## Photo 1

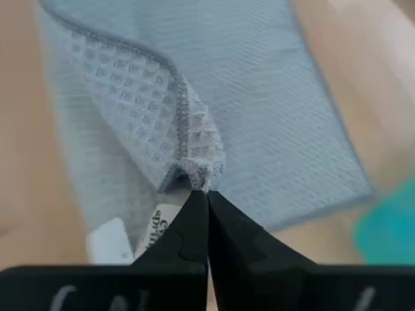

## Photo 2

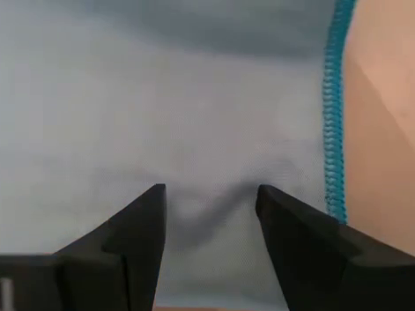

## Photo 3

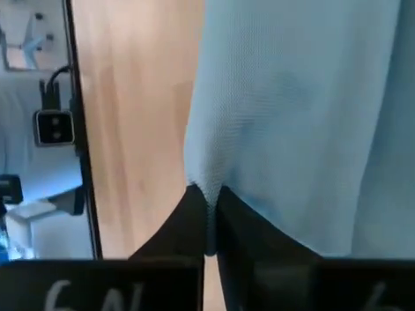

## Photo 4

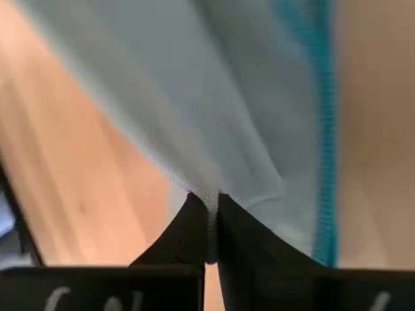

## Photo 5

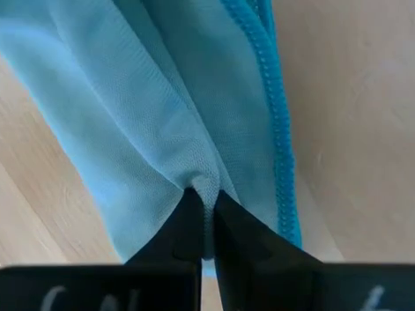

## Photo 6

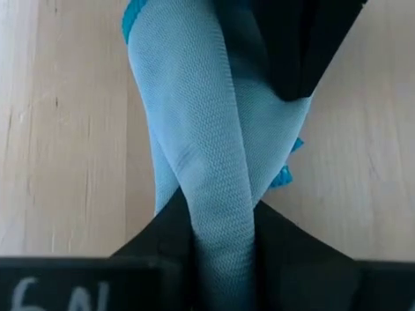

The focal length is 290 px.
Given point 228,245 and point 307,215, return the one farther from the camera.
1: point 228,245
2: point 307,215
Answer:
2
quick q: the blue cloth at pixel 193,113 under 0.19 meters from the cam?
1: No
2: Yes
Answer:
2
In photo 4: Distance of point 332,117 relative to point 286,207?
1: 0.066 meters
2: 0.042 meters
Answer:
2
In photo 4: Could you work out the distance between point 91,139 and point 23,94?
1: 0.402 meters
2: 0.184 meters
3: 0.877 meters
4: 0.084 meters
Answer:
4
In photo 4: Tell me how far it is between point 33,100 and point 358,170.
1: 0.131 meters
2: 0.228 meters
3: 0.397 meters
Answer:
2
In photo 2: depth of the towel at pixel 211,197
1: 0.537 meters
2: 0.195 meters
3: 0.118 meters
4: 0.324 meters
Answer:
3
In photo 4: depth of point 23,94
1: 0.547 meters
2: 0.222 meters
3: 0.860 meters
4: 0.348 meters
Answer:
2
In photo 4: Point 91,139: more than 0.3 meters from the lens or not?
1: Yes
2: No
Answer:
2
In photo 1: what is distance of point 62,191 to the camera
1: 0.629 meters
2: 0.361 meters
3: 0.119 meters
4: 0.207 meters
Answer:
4
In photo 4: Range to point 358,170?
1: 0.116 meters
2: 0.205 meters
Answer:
1
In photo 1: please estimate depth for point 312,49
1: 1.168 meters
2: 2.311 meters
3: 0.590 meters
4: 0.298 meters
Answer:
4
